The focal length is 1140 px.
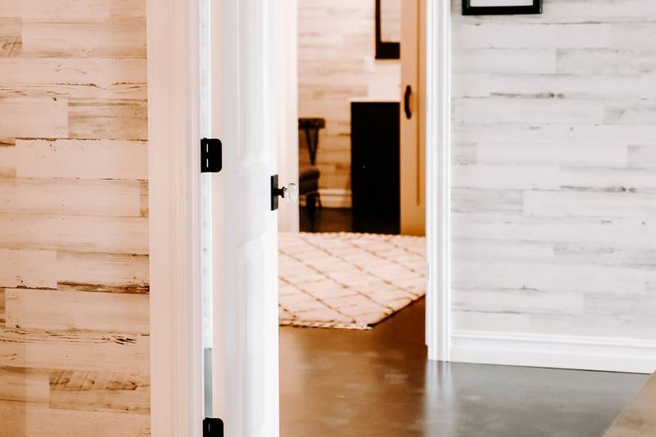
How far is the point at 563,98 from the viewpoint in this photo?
5.20m

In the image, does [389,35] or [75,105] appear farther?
[389,35]

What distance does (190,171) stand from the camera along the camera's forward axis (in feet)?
9.22

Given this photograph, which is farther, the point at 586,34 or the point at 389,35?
the point at 389,35

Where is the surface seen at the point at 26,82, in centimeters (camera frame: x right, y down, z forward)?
(-77, -35, 294)

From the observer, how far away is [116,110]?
9.45 ft

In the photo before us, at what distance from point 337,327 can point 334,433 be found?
182 cm

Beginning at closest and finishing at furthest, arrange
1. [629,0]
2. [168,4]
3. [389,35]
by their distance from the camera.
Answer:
1. [168,4]
2. [629,0]
3. [389,35]

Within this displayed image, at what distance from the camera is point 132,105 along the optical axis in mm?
2864

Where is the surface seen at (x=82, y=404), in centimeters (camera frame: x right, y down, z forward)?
(-64, 48, 298)

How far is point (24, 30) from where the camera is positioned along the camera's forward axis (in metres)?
2.93

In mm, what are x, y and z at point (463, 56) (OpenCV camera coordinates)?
(626, -750, 5294)

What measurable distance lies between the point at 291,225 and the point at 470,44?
14.9ft

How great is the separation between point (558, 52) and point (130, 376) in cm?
298

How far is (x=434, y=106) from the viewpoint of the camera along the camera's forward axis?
5.29 meters

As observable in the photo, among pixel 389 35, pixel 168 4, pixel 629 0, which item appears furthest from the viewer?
pixel 389 35

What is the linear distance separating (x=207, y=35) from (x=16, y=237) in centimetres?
73

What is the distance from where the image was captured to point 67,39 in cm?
290

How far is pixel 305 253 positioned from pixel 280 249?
238 millimetres

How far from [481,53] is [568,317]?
128cm

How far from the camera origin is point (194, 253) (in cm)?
284

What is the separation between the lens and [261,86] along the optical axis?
3.18 metres

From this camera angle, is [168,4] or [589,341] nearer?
[168,4]
